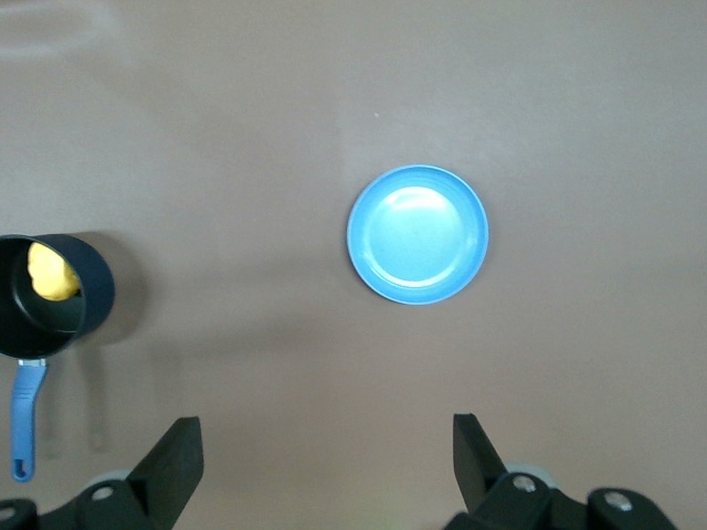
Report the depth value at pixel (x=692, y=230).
roughly 613 millimeters

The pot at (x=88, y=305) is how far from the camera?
roughly 569 millimeters

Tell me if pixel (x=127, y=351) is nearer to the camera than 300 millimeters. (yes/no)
no

